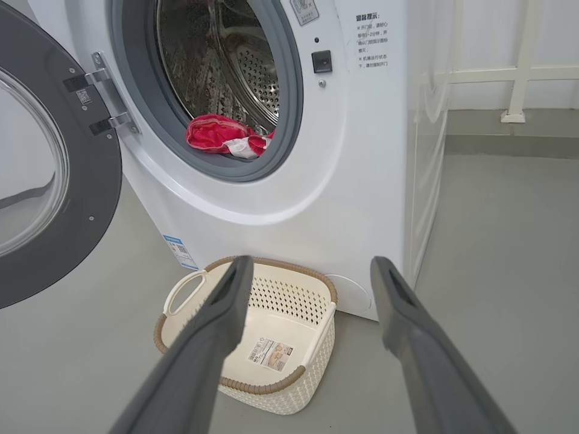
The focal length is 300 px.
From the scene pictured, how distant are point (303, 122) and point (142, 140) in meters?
0.350

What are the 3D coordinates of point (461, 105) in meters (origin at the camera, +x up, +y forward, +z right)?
(0.402, 1.037, 0.623)

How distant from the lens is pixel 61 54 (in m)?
0.450

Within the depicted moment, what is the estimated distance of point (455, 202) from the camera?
780mm

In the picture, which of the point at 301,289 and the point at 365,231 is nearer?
the point at 365,231

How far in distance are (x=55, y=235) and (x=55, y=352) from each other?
0.371 m

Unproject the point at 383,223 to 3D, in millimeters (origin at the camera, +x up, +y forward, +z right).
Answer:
(-9, 389, 126)

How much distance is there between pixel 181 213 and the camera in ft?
2.038

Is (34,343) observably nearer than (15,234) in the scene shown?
No

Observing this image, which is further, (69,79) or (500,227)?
(500,227)

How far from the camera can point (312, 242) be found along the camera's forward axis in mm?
484

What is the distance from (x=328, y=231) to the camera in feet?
1.474

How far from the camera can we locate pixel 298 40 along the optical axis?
0.320m

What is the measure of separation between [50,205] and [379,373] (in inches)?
23.39

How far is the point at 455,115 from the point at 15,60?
3.824 ft

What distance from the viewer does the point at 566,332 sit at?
1.477 feet

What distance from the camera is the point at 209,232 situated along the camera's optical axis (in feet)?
2.023

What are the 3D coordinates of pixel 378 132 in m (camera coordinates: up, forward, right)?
(0.092, 0.319, 0.097)

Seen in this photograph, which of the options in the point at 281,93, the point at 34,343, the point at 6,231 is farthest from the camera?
the point at 34,343

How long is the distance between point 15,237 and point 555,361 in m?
0.840

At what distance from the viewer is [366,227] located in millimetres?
408

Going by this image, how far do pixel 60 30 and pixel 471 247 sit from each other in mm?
859

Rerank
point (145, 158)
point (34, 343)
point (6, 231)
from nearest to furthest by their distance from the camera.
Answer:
1. point (6, 231)
2. point (145, 158)
3. point (34, 343)
